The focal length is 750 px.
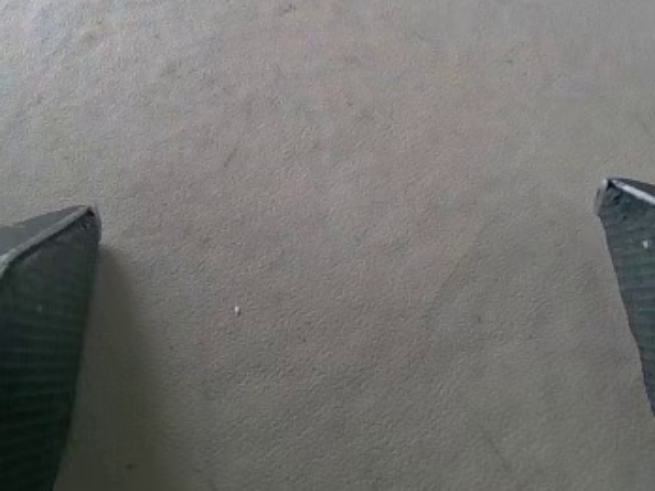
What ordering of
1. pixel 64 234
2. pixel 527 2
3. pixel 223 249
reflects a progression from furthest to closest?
1. pixel 527 2
2. pixel 223 249
3. pixel 64 234

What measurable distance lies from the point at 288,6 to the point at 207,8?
0.049 ft

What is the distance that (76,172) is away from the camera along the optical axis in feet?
0.370

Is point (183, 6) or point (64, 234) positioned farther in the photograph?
point (183, 6)

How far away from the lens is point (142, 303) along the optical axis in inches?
4.01

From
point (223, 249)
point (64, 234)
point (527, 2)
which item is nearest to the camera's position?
point (64, 234)

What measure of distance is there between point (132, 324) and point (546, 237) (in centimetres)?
6.1

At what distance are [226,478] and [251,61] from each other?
2.76 inches

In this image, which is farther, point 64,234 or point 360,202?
point 360,202

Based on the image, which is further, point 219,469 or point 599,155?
point 599,155

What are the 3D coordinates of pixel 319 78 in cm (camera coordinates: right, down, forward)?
(-0.1, -2.9, 12.6)

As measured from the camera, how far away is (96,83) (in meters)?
0.122

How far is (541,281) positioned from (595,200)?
0.017 metres

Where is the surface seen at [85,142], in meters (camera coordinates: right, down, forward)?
(-0.038, -0.017, 0.115)

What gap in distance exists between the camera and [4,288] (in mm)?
70

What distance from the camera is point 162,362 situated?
98 mm

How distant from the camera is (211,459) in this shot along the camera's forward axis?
3.61 inches

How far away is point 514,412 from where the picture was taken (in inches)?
3.87

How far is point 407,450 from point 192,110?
6.3 cm

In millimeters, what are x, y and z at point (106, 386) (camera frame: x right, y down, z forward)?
(-28, 18, 95)

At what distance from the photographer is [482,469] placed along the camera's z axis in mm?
94

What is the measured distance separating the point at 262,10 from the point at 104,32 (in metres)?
0.029

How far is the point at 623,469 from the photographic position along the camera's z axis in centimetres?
9.6
